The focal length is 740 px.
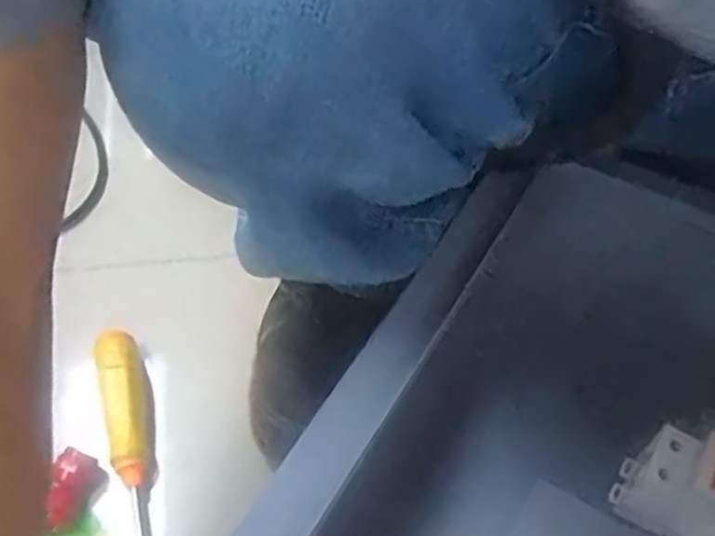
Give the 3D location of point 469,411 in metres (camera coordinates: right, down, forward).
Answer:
(0.082, 0.106, 0.541)

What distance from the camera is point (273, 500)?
1.095 ft

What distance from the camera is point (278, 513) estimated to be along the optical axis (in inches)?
13.03

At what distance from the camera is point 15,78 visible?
19.0 cm

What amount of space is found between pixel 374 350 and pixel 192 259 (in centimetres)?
28.4

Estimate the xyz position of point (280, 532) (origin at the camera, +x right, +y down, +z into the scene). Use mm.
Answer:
(-35, 119, 326)

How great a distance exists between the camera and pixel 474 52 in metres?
0.214

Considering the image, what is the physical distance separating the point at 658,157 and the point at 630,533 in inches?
8.59

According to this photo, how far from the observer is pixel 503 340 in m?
0.554

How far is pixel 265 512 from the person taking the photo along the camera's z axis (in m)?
0.331

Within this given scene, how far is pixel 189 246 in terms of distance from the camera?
616 millimetres

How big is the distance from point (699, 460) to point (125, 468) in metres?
0.347

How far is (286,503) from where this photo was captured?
1.094ft

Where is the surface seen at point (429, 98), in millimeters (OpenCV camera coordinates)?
(22, -52, 232)

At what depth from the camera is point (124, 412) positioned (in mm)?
499
